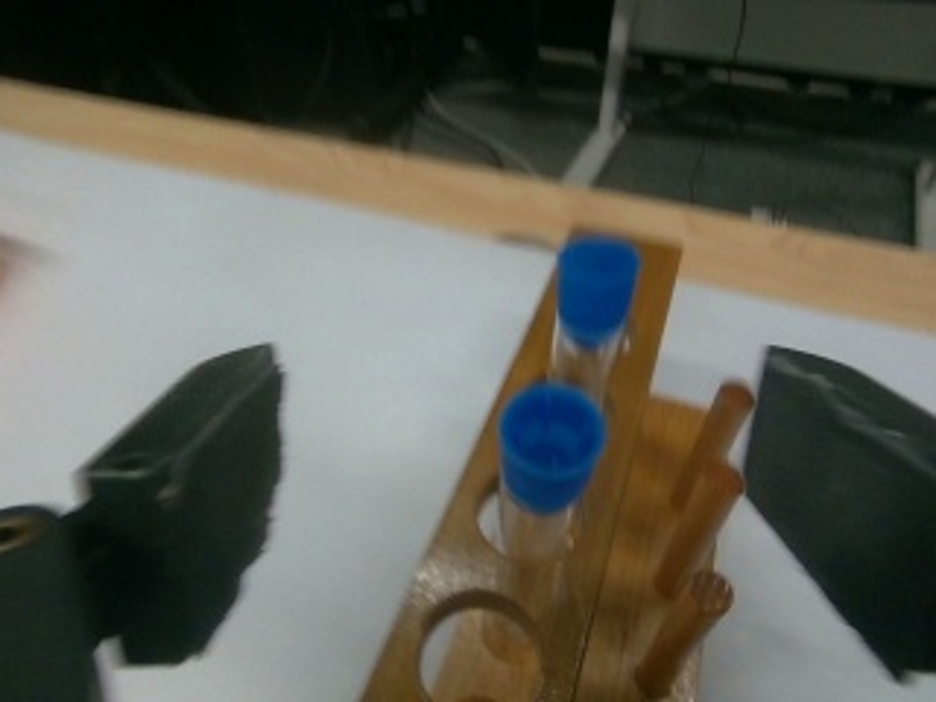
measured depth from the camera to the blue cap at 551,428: 10.0 centimeters.
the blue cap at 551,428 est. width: 1.5 centimeters.
